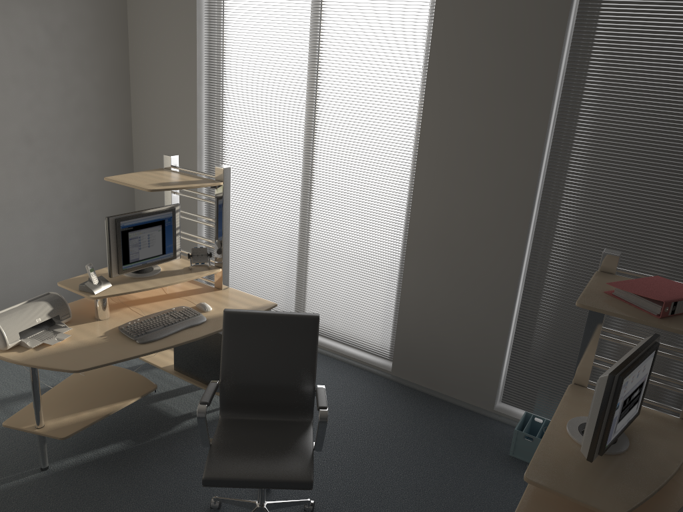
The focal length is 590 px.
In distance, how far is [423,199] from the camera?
399cm

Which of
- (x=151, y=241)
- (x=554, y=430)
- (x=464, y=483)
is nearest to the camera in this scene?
(x=554, y=430)

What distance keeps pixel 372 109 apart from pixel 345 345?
190cm

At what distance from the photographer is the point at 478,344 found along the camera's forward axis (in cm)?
404

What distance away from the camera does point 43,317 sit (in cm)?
322

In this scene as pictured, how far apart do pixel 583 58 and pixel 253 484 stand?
112 inches

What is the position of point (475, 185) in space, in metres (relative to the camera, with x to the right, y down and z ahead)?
(0.85, -0.45, 3.77)

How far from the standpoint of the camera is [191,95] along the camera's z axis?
191 inches

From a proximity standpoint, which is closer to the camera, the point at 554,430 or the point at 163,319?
the point at 554,430

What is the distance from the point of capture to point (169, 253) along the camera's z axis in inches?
151

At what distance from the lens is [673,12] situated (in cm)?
306

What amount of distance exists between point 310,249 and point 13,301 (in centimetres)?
242

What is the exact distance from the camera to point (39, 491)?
3.13 metres

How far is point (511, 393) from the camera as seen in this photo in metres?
4.08

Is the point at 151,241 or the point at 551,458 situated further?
the point at 151,241

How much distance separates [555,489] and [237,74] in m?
3.87

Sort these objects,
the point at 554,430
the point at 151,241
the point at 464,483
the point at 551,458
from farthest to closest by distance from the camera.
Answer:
the point at 151,241, the point at 464,483, the point at 554,430, the point at 551,458

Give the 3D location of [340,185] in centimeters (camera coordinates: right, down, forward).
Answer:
(-1, -54, 453)

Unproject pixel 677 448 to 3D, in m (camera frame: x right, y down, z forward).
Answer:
(1.38, 0.79, 2.44)

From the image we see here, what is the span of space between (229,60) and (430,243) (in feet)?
7.42

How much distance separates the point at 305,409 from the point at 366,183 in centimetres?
182

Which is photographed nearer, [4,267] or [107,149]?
[4,267]

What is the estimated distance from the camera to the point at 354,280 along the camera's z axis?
453 cm
